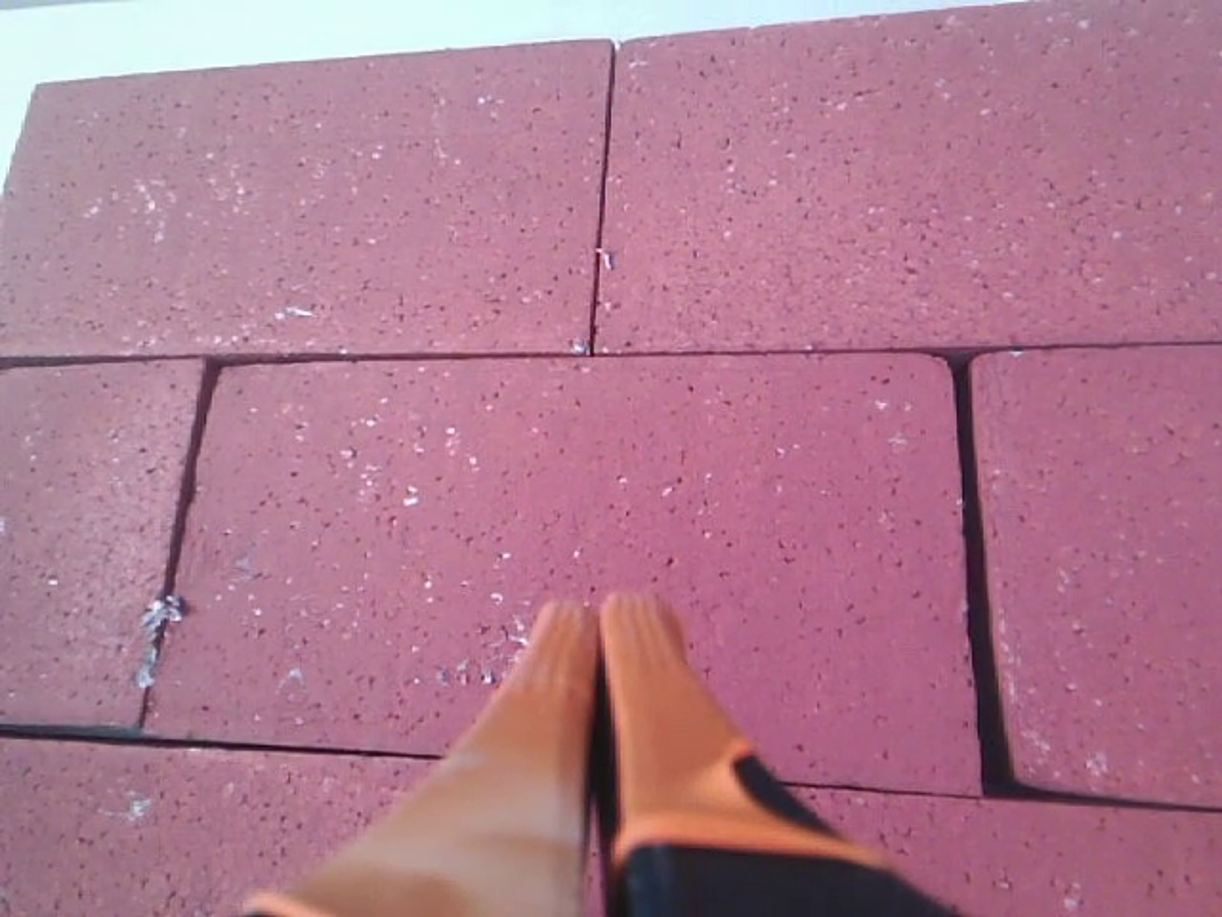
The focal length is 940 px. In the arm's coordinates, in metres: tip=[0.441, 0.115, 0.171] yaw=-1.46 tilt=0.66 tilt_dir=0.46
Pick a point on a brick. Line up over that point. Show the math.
Brick: pixel (923, 180)
Where the gripper would land: (728, 669)
Gap right in the picture ~ 0.060 m
Gap up in the picture ~ 0.145 m
Picture right, in the arm's axes = (cos(yaw), sin(yaw)) = (cos(-1.46), sin(-1.46)) = (0.111, -0.994)
Picture up, in the arm's axes = (-sin(yaw), cos(yaw)) = (0.994, 0.111)
Move = gap right * picture right + gap up * picture up = 0.060 * (0.111, -0.994) + 0.145 * (0.994, 0.111) = (0.151, -0.044) m
Target = tip + move = (0.441, 0.115) + (0.151, -0.044) = (0.592, 0.071) m
Length of the move = sqrt(0.151**2 + (-0.044)**2) = 0.157 m
Already lined up (within 0.02 m)? 0.157 >= 0.02, so no
